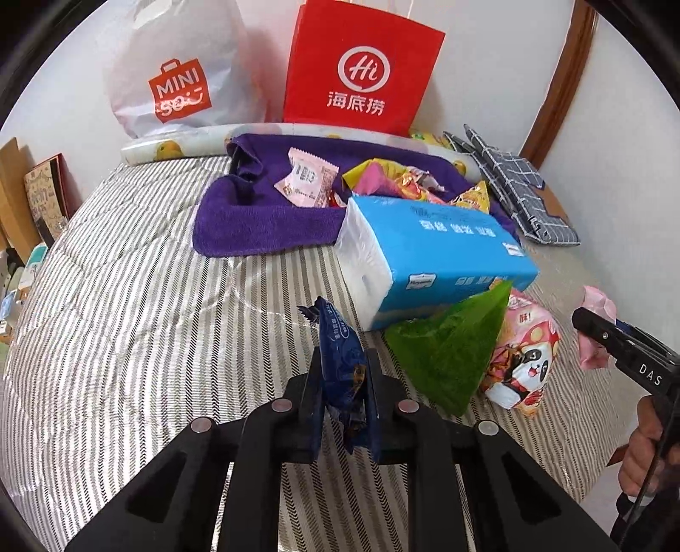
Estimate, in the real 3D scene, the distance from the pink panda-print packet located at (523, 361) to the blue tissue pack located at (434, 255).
around 3.6 inches
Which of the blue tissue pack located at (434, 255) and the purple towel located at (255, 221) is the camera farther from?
the purple towel
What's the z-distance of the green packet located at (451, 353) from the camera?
around 5.4 inches
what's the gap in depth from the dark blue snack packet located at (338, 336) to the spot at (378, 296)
around 1.5 inches
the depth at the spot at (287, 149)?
around 12.7 inches
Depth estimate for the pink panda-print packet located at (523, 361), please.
around 5.3 inches
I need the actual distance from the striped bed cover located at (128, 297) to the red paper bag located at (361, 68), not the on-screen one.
around 17.0 inches
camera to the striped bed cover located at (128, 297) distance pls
around 5.8 inches
